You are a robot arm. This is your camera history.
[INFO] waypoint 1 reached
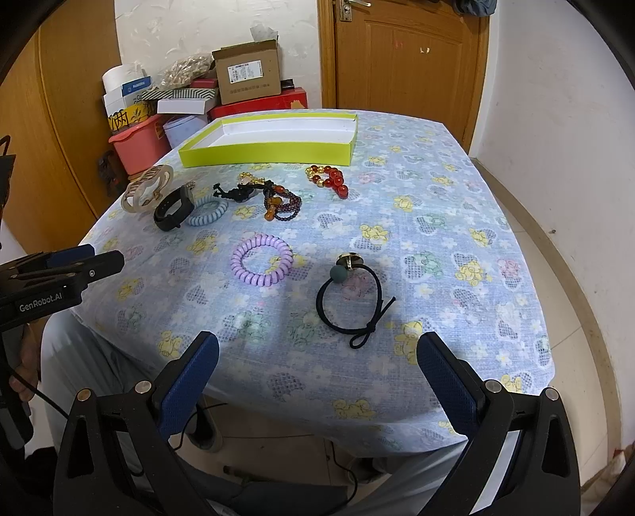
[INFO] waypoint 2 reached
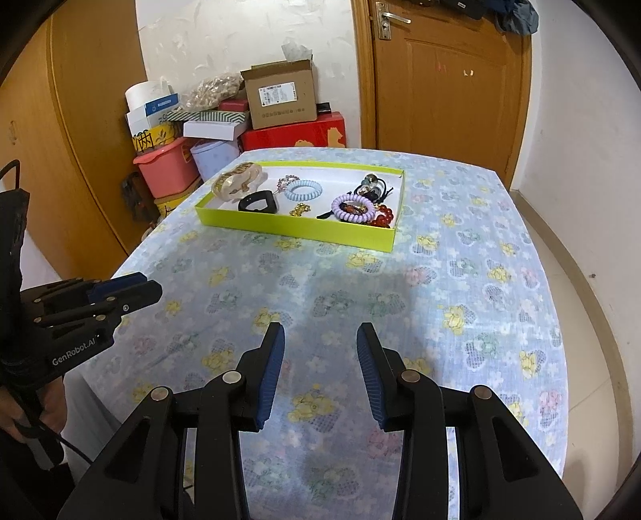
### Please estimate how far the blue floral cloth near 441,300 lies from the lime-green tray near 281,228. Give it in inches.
7.7in

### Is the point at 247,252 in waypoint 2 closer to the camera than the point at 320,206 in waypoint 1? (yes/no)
No

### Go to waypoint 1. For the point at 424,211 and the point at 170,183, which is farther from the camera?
The point at 170,183

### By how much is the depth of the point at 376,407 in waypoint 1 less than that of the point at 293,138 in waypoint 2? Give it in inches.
27.8in

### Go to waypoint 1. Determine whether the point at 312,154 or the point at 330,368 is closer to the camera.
The point at 330,368

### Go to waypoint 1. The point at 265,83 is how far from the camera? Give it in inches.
29.2in

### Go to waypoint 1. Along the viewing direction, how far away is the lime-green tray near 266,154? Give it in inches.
12.1in

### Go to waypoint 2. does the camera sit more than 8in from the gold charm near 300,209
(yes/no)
Yes

